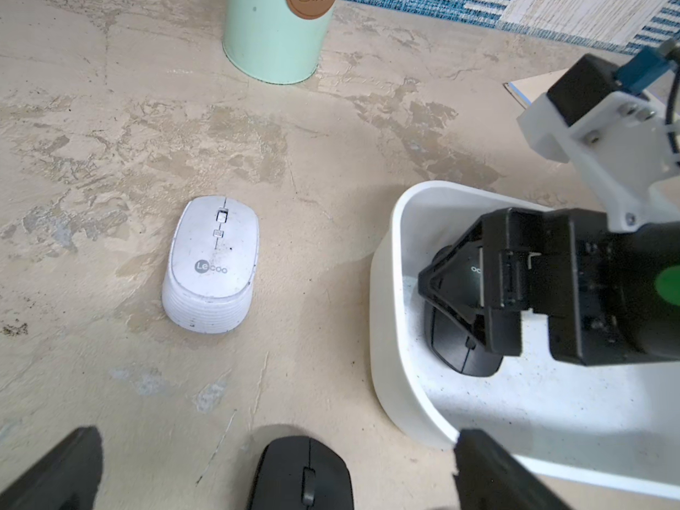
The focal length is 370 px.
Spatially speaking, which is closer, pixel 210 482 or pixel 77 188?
pixel 210 482

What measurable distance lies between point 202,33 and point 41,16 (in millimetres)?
152

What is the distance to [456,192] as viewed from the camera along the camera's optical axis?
0.259 meters

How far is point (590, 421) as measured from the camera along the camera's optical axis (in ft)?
0.978

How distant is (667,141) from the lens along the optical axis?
7.82 inches

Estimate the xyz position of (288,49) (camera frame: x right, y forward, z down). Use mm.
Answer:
(-50, 336, -181)

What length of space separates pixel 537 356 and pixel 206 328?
0.810 feet

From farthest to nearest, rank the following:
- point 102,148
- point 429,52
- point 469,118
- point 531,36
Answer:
1. point 531,36
2. point 429,52
3. point 469,118
4. point 102,148

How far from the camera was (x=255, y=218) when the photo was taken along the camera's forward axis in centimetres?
26.2

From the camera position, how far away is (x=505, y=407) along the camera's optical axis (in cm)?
27.9

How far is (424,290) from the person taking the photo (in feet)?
0.881

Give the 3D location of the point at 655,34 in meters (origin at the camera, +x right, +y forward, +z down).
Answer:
(0.506, 0.681, -0.339)

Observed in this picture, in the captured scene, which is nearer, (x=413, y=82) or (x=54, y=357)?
(x=54, y=357)

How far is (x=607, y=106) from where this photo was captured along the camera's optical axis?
0.669 feet

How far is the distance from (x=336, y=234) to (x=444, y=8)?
451 mm

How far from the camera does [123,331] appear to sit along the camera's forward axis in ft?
0.695

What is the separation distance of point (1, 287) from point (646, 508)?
0.431 m

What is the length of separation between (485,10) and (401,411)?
1.951 ft

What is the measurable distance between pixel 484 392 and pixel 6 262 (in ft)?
1.070

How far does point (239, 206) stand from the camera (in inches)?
10.28

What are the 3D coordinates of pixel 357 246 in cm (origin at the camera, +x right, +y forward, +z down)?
(1.0, 30.3, -0.7)

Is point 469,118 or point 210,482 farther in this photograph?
point 469,118

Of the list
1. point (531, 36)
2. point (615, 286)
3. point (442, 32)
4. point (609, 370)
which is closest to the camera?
point (615, 286)
